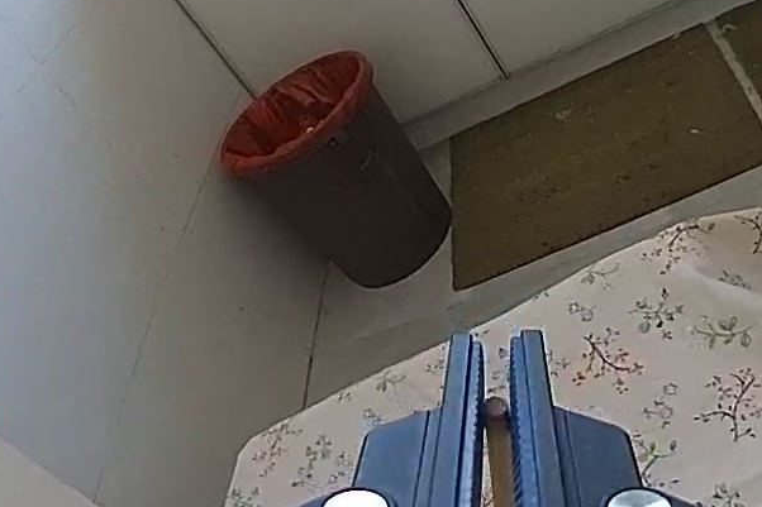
length estimate for the orange-rimmed bin ... 36.6 cm
the orange-rimmed bin width ... 22.0 cm
camera range to the orange-rimmed bin ... 102.1 cm
